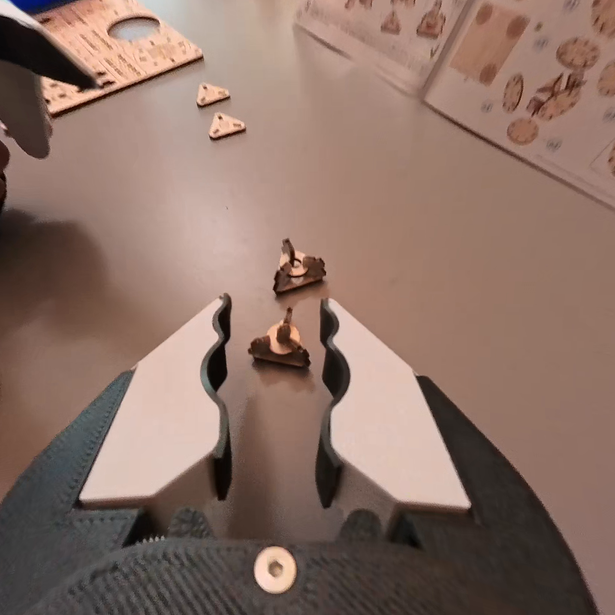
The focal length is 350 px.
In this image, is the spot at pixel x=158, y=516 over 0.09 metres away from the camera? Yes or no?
No
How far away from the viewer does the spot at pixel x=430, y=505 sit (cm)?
6 centimetres
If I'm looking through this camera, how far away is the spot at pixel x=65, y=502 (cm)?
6 centimetres
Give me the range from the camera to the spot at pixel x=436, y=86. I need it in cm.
29 centimetres
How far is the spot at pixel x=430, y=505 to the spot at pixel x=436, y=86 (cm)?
32 centimetres
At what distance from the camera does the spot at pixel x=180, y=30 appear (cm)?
36 centimetres
